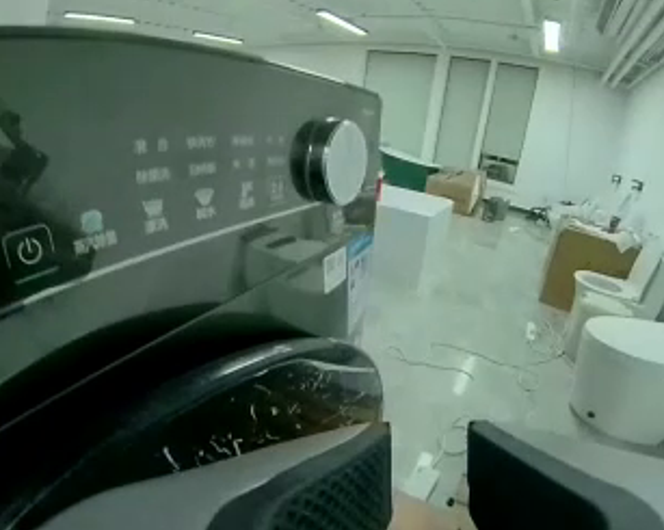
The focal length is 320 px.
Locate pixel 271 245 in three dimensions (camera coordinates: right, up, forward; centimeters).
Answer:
(-4.1, 1.3, 22.4)

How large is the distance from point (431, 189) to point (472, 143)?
1.456 metres

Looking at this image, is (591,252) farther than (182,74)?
Yes

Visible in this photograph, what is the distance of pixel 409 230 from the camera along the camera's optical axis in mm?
2247

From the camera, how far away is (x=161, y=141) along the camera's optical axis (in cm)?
14.2

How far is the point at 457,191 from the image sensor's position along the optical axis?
4453 millimetres

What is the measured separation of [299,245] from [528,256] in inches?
145.03

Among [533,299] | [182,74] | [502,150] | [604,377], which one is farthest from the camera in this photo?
[502,150]

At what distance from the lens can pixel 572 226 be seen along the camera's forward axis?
1.997m

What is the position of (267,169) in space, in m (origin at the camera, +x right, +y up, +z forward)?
(-0.041, 0.058, 0.202)

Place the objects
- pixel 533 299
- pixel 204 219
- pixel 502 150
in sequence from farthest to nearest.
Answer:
pixel 502 150 > pixel 533 299 > pixel 204 219

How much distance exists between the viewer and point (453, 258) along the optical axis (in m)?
2.999

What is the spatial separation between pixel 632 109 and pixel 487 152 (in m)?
2.499

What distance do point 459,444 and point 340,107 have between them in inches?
53.78

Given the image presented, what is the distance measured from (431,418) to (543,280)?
1.611 meters

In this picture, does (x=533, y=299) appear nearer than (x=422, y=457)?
No

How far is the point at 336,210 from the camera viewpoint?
283mm

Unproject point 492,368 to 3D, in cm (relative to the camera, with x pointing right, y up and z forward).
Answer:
(85.4, -58.5, 158.9)

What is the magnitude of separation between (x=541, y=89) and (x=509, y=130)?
0.895 meters

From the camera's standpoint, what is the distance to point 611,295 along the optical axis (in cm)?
154.4

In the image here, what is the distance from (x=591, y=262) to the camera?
1901 mm

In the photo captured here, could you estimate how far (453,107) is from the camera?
516.4cm

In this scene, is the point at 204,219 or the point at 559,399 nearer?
the point at 204,219
